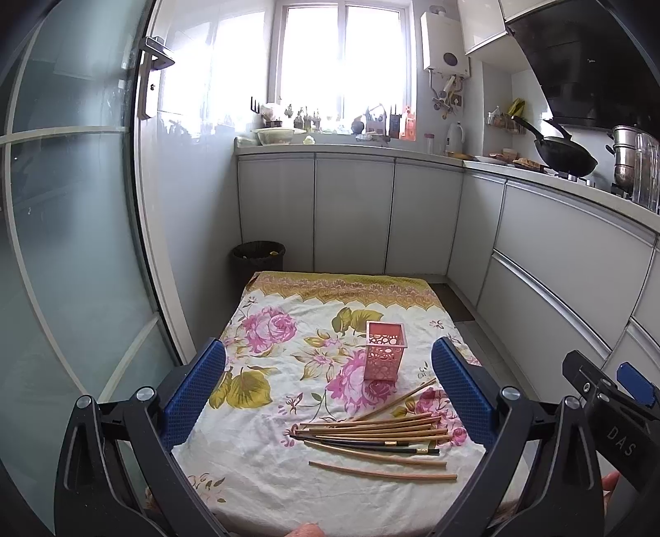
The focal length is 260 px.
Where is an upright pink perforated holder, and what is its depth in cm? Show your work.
Position in the image: (385, 356)
Endpoints: (365, 352), (403, 354)
Size in pixels = √((403 - 365)² + (354 - 352)²) = 38 px
True size ≈ 7.2 cm
Depth = focal length · true size / size in pixels = 260 · 7.2 / 38 = 49.3 cm
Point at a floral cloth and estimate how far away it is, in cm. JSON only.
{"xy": [268, 372], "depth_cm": 49.7}
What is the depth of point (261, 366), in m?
0.51
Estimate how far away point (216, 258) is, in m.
1.01
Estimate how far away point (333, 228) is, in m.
1.34
